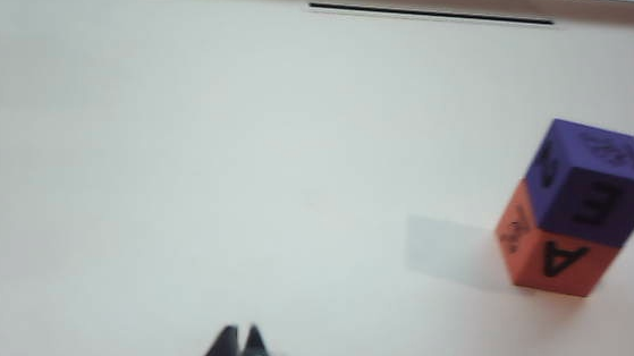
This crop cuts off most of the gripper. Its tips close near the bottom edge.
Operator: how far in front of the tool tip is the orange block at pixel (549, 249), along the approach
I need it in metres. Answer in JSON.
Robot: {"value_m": 0.185}
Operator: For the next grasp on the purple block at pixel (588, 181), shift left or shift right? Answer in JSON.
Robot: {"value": "right"}
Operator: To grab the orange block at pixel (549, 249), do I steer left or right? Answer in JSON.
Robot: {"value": "right"}
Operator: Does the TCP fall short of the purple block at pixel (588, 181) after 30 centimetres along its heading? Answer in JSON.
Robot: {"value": false}
